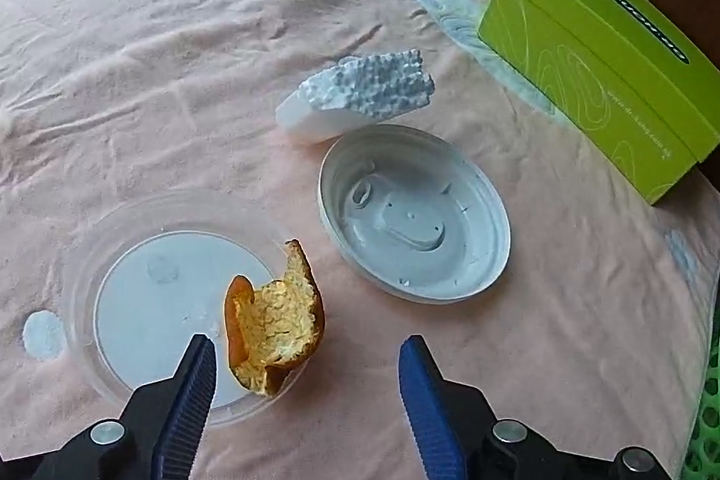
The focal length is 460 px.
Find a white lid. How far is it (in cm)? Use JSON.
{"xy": [410, 213], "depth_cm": 21.0}
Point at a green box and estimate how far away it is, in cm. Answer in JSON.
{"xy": [574, 29], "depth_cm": 26.4}
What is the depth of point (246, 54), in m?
0.261
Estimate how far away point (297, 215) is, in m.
0.205
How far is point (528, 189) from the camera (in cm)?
24.8
